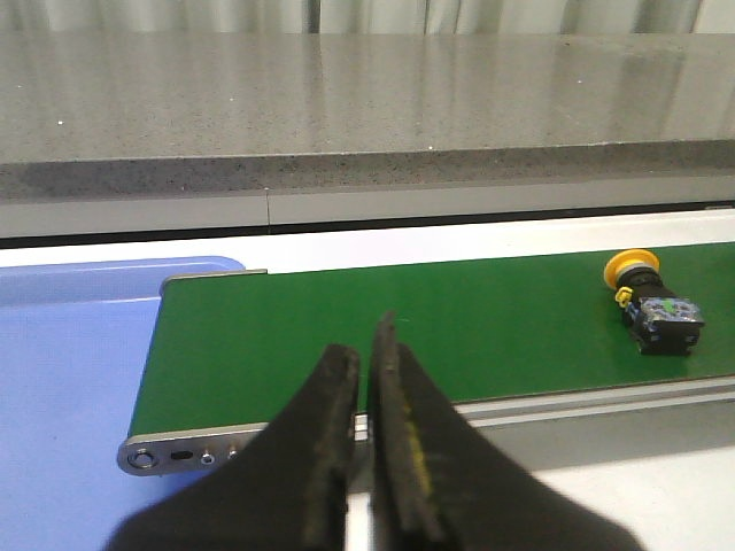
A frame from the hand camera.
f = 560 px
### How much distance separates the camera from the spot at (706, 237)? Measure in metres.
0.643m

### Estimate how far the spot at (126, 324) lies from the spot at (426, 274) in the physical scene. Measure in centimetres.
25.7cm

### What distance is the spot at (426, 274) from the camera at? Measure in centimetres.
44.6cm

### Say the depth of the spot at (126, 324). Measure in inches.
18.9in

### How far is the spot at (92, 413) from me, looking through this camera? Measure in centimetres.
39.6cm

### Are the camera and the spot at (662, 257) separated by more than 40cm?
yes

